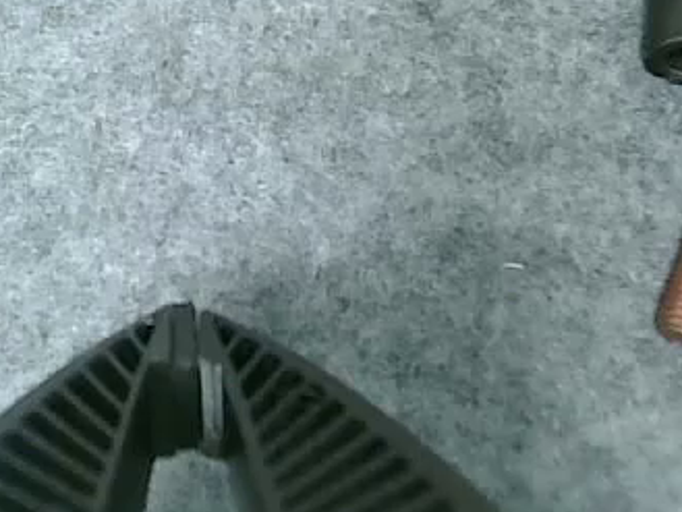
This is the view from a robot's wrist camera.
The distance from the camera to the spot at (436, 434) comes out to 0.169 metres.
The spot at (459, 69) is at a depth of 0.189 metres.
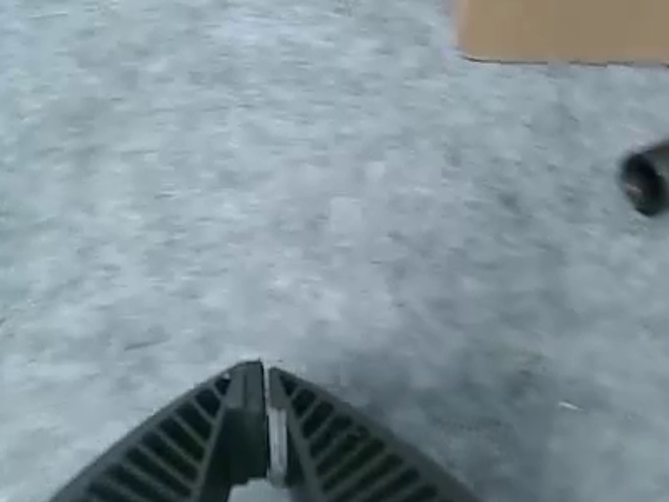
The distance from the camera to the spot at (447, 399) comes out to 0.180 metres.
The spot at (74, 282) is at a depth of 0.182 metres.
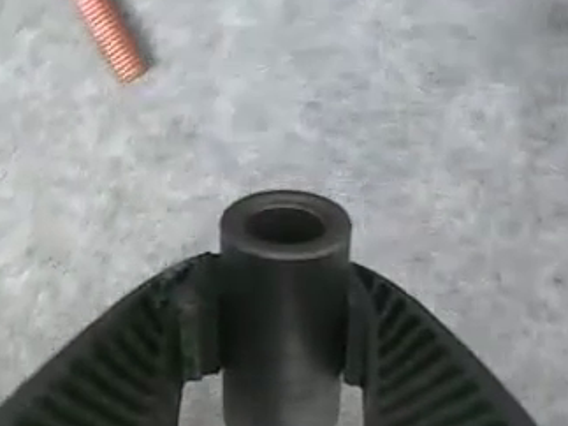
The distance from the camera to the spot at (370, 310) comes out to 0.121 metres.
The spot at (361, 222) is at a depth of 0.247 metres.
